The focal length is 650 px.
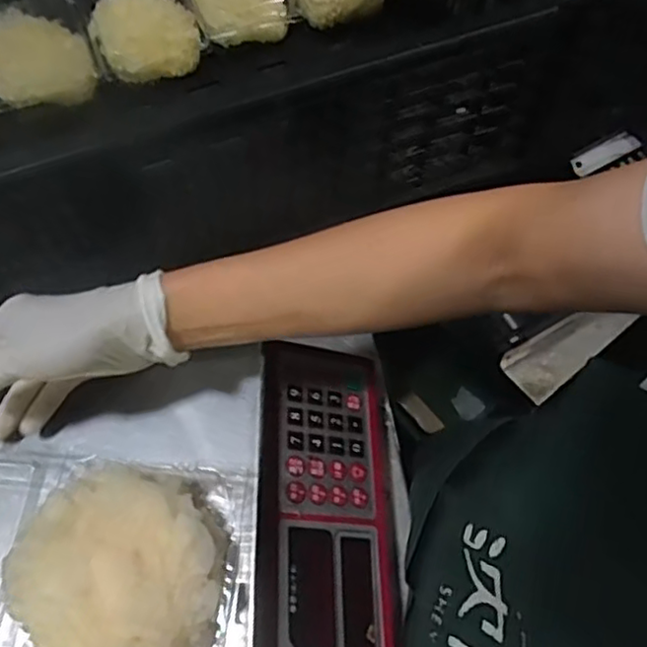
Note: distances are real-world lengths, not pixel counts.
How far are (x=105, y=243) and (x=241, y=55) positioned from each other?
310 mm

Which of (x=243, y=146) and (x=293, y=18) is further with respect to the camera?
(x=293, y=18)

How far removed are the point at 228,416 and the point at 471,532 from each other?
0.189m

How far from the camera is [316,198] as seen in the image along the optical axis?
54.7cm

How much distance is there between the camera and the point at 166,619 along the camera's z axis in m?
0.339

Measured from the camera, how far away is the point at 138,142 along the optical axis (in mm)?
703

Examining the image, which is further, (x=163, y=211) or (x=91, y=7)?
(x=91, y=7)

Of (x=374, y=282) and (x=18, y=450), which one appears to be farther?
(x=18, y=450)

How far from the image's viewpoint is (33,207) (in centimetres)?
42.7

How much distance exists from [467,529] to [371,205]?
0.334 meters

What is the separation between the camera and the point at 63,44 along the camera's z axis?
639 millimetres

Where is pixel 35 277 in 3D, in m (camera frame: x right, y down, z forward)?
(-0.227, -0.036, 0.499)

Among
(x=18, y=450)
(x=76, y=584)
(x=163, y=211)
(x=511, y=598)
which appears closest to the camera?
(x=511, y=598)

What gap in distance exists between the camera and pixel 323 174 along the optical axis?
1.704 feet

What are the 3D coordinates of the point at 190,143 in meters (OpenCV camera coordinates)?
(-0.089, -0.120, 0.425)

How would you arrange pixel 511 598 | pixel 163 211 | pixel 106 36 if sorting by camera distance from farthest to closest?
pixel 106 36 → pixel 163 211 → pixel 511 598

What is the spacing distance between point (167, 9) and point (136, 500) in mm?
524

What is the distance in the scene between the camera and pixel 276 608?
16.36 inches

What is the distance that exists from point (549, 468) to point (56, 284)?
1.319 ft

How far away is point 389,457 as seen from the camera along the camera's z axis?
1.763 feet

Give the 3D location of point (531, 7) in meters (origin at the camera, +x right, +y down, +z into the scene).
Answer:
(0.141, -0.216, 0.439)

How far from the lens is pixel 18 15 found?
2.143 feet

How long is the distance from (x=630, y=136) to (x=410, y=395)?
1.900 feet
